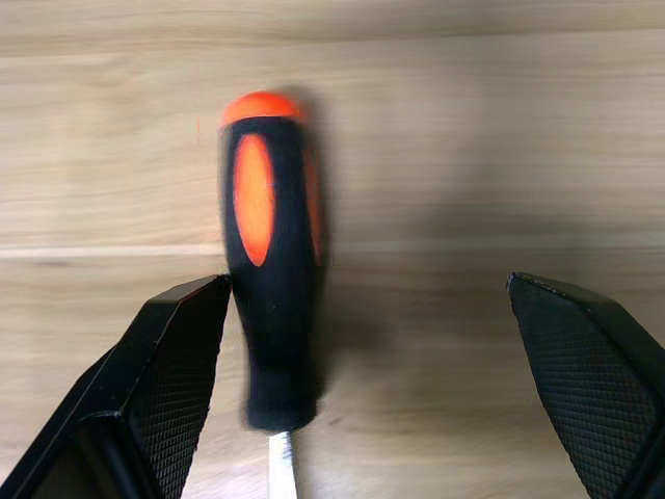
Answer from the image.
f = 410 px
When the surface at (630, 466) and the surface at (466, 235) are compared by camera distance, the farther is the surface at (466, 235).
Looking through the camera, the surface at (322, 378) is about 11.2 centimeters away.
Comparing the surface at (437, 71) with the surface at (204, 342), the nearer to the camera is the surface at (204, 342).
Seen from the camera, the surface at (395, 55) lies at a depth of 12.6 centimeters.
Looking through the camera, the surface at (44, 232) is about 12.6 centimeters away.
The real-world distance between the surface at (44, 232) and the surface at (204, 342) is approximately 7.9 centimeters.
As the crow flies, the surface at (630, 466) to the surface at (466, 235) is 6.7 centimeters.
